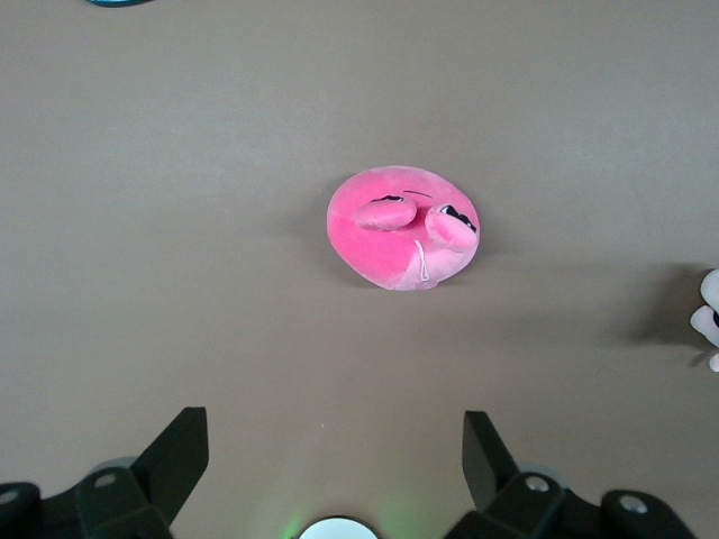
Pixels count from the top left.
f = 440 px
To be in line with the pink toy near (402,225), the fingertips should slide 5.0 cm right.
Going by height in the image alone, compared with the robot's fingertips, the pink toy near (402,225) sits higher.
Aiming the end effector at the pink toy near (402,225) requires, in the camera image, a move up.
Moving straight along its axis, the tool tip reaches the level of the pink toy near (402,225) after 27.9 cm.
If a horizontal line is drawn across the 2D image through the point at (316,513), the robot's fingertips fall above it.
